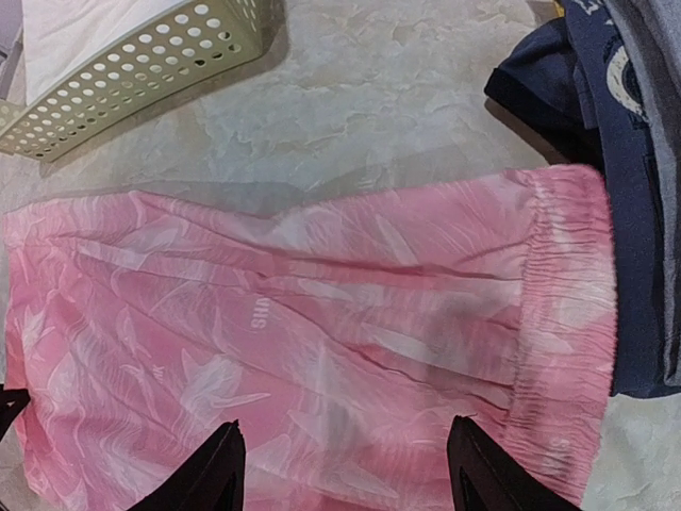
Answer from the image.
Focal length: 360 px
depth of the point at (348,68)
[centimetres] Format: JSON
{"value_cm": 23}
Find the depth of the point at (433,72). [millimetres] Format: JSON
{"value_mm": 215}
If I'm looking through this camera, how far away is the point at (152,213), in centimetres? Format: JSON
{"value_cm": 23}
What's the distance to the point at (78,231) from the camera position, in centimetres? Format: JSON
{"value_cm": 25}
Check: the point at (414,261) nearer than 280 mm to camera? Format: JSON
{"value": true}
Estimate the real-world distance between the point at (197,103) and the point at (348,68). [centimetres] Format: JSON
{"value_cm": 12}
